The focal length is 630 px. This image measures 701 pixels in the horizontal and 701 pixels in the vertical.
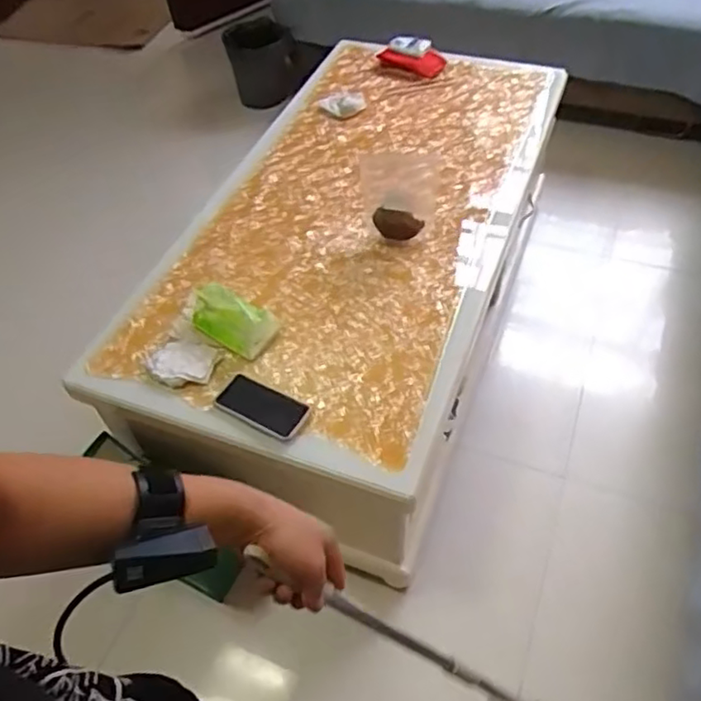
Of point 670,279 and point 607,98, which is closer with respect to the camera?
point 607,98

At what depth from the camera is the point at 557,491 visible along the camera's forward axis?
1.45m

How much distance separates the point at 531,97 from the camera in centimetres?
167.6

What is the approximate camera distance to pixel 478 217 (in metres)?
1.45

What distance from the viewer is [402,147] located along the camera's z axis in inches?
63.39

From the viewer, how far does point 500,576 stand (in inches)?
53.01

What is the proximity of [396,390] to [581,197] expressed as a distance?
1716 mm

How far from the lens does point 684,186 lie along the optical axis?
2.28 m

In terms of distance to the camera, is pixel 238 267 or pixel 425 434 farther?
pixel 238 267

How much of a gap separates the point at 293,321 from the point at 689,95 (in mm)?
1699

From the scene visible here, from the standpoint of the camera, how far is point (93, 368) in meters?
1.15

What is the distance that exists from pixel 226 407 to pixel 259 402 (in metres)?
0.06

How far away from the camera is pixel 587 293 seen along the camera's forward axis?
2.68 m

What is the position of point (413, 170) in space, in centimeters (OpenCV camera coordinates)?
(15.2, -43.1, 150.3)

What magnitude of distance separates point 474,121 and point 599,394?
52.61 inches

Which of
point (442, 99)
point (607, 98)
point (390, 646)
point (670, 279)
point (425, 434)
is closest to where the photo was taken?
point (425, 434)

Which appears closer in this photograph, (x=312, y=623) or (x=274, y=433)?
(x=274, y=433)

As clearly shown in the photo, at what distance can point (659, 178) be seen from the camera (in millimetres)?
2300

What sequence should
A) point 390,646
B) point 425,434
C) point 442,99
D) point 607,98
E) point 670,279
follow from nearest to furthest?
point 425,434
point 390,646
point 442,99
point 607,98
point 670,279

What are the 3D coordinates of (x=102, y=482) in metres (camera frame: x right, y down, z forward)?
(-0.183, 0.098, 0.464)

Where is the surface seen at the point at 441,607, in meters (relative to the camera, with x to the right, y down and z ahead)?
(0.192, 0.540, 1.318)

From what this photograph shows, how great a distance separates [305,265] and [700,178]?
5.543 feet

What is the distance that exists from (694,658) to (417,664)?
49.6 cm
